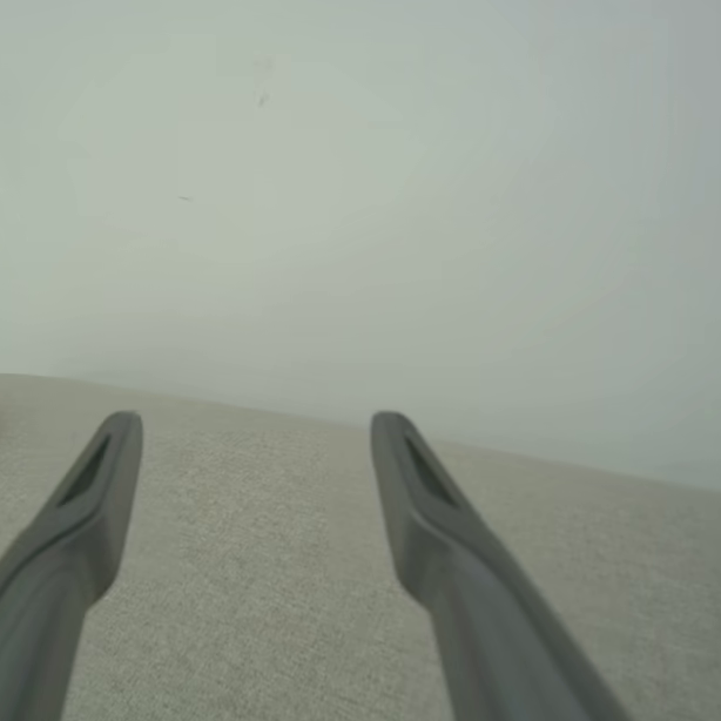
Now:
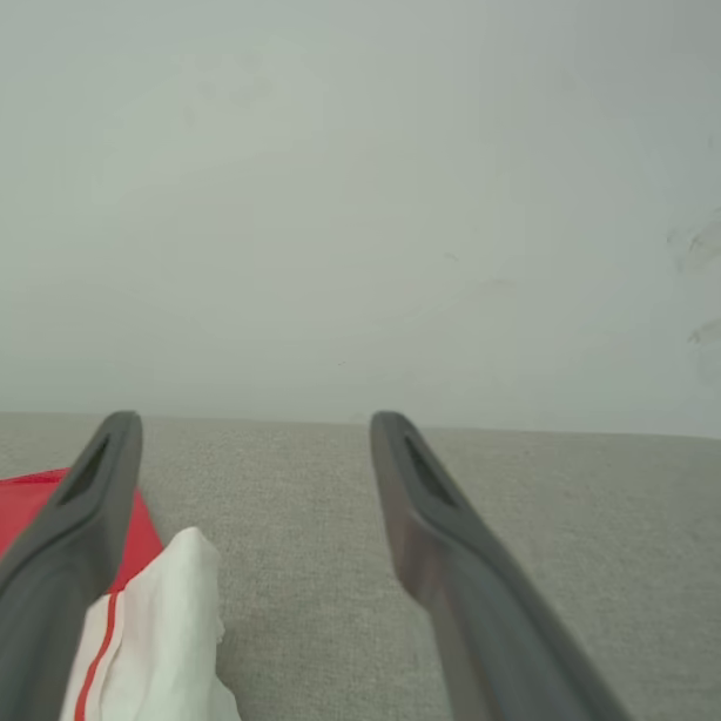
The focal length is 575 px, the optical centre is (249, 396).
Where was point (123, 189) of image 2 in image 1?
[417, 173]
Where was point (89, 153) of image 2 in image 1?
[383, 131]
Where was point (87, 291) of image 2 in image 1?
[354, 286]
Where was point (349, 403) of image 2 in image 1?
[664, 448]
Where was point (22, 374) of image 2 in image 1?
[269, 366]
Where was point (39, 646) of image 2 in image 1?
on the gripper
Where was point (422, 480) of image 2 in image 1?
on the gripper
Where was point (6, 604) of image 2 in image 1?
on the gripper
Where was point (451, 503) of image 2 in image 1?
on the gripper
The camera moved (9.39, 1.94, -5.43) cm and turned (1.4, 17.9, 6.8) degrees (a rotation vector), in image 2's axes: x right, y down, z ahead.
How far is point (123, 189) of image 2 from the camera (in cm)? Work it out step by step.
In image 1: (417, 173)
Lens distortion: small
Without the rotation = (417, 173) rotated by (-1.4, -17.9, -6.8) degrees = (207, 189)
Shift in x = 207 − 123 = 84 px
Pixels from centre = 207 − 249 = -42 px
Depth = (focal length × move right − pixels from centre × move ahead) / shift = (575 × 9.39 − (-42) × (-5.43)) / 84 = (5399.25 − 228.06) / 84 = 5171.19 / 84 = 61.6 cm
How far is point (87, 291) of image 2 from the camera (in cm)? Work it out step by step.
In image 1: (354, 286)
Lens distortion: small
Without the rotation = (354, 286) rotated by (-1.4, -17.9, -6.8) degrees = (160, 300)
Shift in x = 160 − 87 = 73 px
Pixels from centre = 160 − 249 = -89 px
Depth = (focal length × move right − pixels from centre × move ahead) / shift = (575 × 9.39 − (-89) × (-5.43)) / 73 = (5399.25 − 483.27) / 73 = 4915.98 / 73 = 67.3 cm
